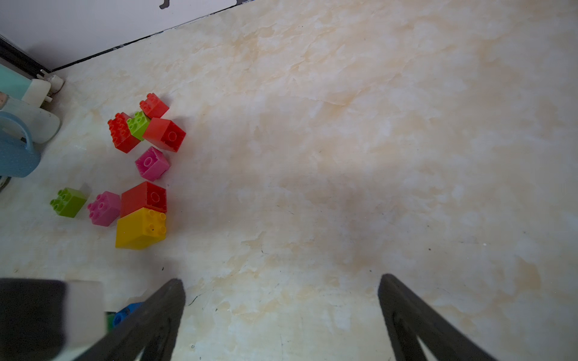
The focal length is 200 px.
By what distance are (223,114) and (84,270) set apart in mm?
272

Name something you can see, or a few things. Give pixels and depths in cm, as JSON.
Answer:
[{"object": "pink brick", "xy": [151, 163], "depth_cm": 27.9}, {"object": "yellow brick", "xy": [140, 228], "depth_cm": 22.9}, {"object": "lime brick", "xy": [138, 125], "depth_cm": 32.2}, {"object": "red block", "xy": [144, 198], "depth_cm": 24.5}]

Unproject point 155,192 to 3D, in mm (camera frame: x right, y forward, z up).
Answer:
(-163, 261, -23)

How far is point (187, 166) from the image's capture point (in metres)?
0.287

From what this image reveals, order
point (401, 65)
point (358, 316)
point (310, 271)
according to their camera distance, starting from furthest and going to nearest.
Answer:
point (401, 65) → point (310, 271) → point (358, 316)

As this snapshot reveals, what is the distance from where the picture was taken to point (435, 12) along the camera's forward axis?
0.854 feet

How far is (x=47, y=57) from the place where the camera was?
564 mm

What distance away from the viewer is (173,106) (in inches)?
13.69

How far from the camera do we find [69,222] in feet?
1.034

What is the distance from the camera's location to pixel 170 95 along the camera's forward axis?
360mm

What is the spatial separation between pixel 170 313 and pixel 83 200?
35.3 cm

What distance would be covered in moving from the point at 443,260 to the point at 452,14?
0.277 m

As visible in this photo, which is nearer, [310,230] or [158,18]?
[310,230]

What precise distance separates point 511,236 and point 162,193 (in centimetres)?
36.1

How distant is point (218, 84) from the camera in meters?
0.333

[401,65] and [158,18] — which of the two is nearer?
[401,65]

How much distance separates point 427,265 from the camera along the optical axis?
0.168m

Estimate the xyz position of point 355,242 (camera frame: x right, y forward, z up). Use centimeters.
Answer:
(6.9, 19.0, -6.0)
